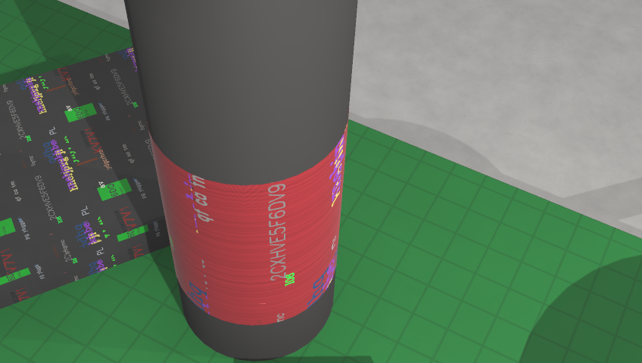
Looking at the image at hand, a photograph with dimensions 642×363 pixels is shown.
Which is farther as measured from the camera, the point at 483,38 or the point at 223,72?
the point at 483,38

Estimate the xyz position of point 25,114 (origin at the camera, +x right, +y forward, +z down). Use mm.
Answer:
(-186, 534, -42)

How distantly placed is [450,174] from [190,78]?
28.4 cm

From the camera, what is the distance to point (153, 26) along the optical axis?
0.955ft

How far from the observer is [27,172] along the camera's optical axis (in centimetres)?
50.5

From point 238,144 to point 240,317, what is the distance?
13.3 centimetres

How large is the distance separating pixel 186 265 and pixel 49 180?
136 millimetres

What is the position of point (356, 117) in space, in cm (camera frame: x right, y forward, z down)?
(7.7, 182.4, -13.7)

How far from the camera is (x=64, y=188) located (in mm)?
498

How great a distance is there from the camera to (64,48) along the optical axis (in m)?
0.614

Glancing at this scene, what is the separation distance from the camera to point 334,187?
38.2 centimetres

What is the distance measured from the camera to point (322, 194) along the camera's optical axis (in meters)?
0.373

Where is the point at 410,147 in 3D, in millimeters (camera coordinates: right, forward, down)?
(60, 565, -22)

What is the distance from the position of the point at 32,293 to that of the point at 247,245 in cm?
17.2

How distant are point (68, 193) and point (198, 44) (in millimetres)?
240

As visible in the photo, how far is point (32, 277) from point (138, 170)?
86mm

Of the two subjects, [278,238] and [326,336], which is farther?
[326,336]

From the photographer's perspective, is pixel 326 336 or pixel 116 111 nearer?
pixel 326 336

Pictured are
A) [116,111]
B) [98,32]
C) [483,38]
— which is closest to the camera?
[116,111]

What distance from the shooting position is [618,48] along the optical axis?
6.524 feet

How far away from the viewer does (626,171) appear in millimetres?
1753

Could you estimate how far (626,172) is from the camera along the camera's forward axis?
5.744 ft

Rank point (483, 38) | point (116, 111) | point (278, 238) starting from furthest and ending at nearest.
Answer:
1. point (483, 38)
2. point (116, 111)
3. point (278, 238)
